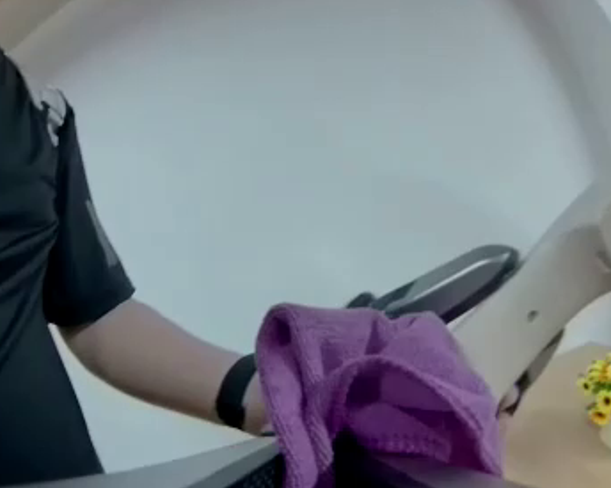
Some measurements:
the spot at (198,242) camera distance: 77 centimetres.
the spot at (164,396) depth from viewpoint: 23 centimetres.
the spot at (196,165) z distance from camera: 80 centimetres.
camera-nearest of the spot at (347,403) and the spot at (475,94): The spot at (347,403).
more remote of the spot at (547,263) and the spot at (434,162): The spot at (434,162).
the spot at (196,165) ↔ the spot at (475,94) distance: 89 centimetres.
distance between the spot at (164,396) and the spot at (434,162): 82 centimetres.
